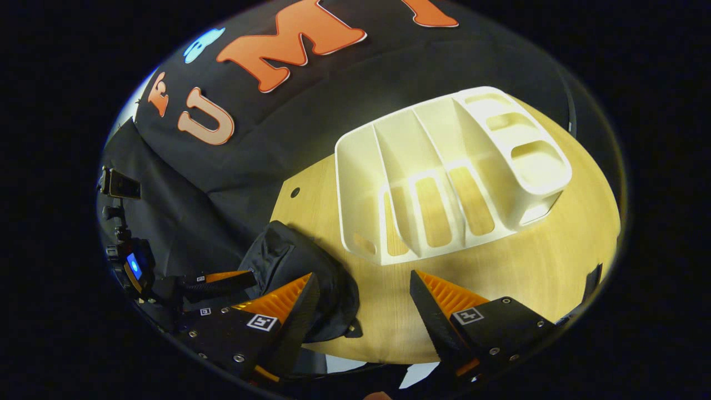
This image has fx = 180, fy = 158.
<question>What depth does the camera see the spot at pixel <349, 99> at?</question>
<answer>45.2 cm</answer>
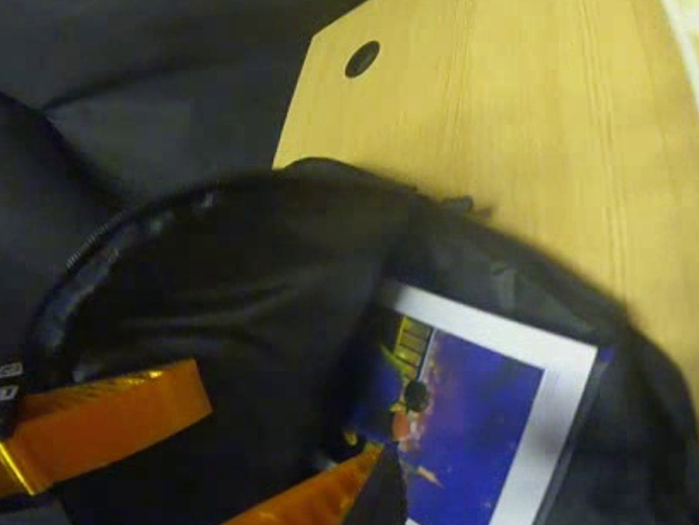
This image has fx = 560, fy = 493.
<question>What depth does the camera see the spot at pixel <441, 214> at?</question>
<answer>34.0 cm</answer>
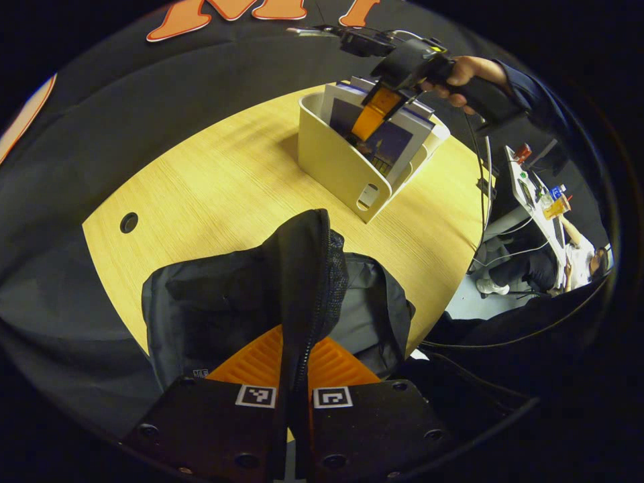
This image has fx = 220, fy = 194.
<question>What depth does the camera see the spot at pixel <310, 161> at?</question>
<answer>42.2 cm</answer>
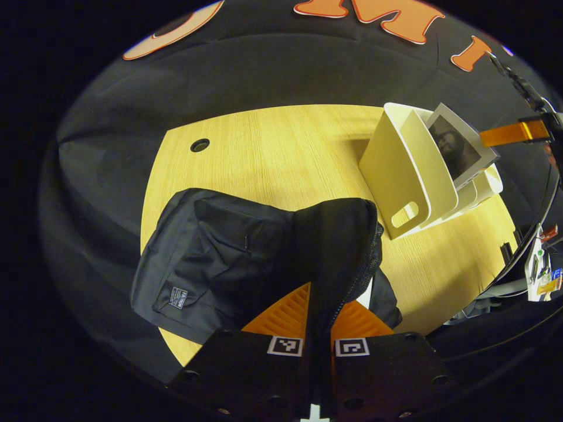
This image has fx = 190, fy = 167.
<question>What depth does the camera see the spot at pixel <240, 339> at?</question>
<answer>6.6 cm</answer>
